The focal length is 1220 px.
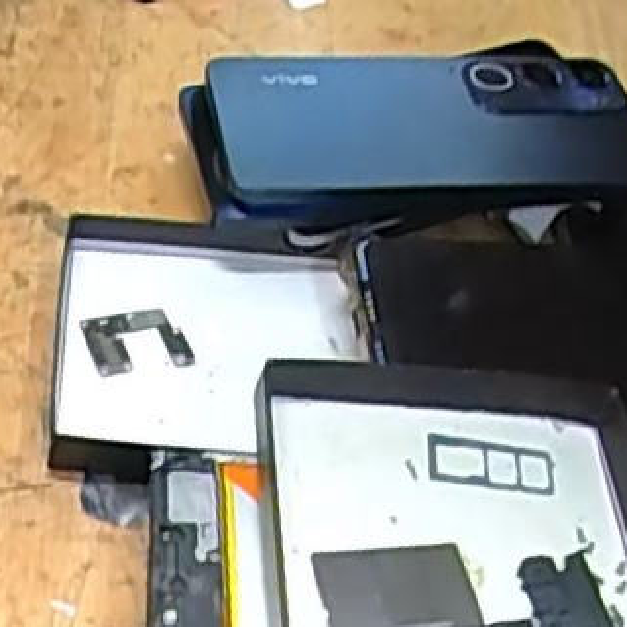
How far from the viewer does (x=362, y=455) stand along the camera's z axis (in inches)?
13.78

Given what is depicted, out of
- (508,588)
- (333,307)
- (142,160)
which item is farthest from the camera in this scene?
(142,160)

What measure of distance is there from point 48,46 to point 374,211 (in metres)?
0.168

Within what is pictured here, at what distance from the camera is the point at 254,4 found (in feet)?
1.779

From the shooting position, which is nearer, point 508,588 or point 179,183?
point 508,588

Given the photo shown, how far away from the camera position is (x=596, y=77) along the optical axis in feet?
1.554

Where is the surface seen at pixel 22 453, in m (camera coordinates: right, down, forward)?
(-0.090, 0.043, 0.371)

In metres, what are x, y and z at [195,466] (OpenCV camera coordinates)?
(-0.034, 0.044, 0.351)

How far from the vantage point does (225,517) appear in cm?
33.7

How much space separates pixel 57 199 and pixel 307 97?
9.9cm

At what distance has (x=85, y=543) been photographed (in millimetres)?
356

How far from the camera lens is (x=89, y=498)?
1.197 feet

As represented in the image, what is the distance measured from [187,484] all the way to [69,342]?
0.081 meters

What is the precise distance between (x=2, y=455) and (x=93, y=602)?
0.057 metres

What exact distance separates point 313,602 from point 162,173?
20.4cm

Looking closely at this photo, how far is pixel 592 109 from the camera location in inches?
18.20

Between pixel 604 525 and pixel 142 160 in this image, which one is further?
pixel 142 160

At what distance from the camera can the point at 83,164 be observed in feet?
1.533

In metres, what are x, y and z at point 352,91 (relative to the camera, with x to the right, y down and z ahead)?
(0.014, -0.082, 0.459)

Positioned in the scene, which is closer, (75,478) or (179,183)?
(75,478)

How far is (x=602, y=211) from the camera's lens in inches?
18.39

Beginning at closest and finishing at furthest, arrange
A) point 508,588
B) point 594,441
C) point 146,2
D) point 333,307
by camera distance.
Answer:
point 508,588 → point 594,441 → point 333,307 → point 146,2
